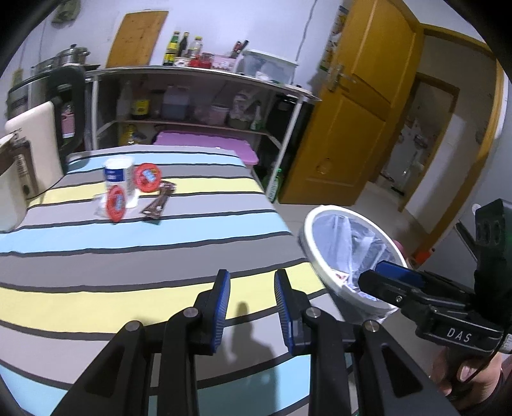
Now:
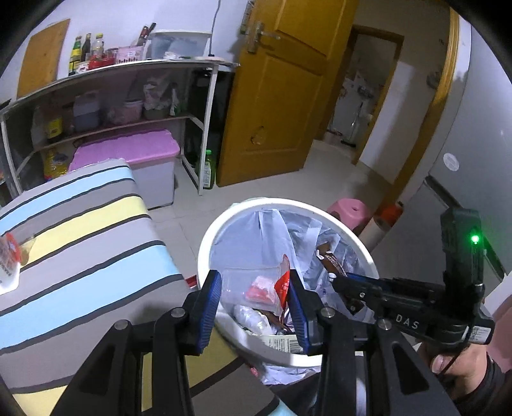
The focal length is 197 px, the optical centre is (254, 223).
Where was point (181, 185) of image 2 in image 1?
hidden
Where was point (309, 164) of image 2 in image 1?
[361, 202]
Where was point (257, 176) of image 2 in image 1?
[314, 202]
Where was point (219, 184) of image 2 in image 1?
[280, 201]
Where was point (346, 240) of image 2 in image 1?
[390, 248]
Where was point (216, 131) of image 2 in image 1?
[288, 153]
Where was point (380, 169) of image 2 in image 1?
[422, 220]
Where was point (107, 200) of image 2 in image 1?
[231, 175]
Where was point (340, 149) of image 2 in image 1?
[389, 195]
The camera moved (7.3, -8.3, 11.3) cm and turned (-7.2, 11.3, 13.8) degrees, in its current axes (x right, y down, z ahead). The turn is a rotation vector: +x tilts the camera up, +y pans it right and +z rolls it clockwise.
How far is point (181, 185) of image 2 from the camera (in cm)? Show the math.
Same point in image 1: hidden, so can't triangulate
Depth by eye ≈ 111.5 cm
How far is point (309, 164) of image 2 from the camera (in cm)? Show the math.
Same point in image 1: (361, 202)
Lens distortion: too large to triangulate
Depth by eye ≈ 180.6 cm
